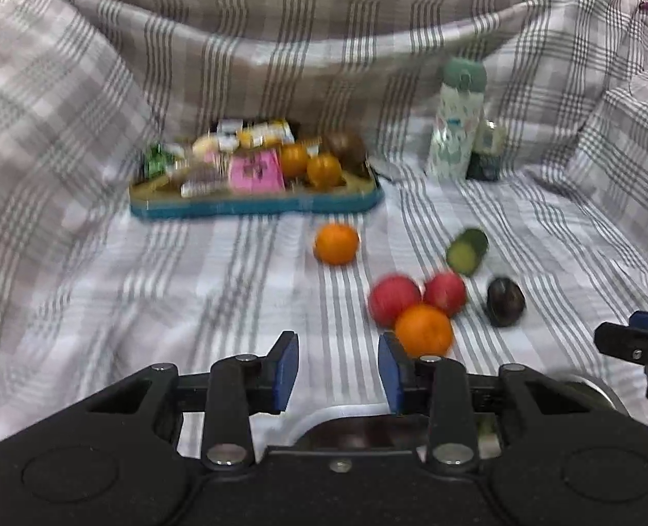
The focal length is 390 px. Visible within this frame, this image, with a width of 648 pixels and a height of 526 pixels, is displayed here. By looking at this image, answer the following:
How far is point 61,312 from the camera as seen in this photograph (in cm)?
27.8

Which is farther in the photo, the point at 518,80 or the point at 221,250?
the point at 518,80

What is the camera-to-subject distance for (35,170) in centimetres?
31.1

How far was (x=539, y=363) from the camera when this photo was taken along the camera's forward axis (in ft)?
0.86

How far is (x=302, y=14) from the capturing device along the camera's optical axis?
483mm

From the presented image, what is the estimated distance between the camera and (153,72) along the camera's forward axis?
495mm

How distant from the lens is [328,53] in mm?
477

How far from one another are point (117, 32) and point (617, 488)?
0.65 m

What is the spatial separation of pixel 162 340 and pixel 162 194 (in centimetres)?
21.2

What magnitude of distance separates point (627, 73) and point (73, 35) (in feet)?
3.02

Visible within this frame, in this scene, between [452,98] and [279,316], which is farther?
[452,98]

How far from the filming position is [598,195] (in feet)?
1.57

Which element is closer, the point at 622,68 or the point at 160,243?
the point at 160,243

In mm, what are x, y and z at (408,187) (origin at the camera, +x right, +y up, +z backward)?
(112, 100, -492)

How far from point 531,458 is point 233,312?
262mm

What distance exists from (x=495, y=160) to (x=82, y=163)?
57.0 cm

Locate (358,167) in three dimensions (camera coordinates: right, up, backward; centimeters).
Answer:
(4.3, 11.9, -46.6)

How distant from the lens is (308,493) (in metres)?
0.05

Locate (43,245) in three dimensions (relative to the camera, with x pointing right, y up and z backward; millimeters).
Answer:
(-292, 15, -321)

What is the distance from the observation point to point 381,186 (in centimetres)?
46.7

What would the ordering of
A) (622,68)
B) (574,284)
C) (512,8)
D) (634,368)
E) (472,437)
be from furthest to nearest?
(622,68)
(512,8)
(574,284)
(634,368)
(472,437)

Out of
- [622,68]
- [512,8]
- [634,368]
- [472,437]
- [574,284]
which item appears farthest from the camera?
[622,68]

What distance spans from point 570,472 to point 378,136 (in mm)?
585
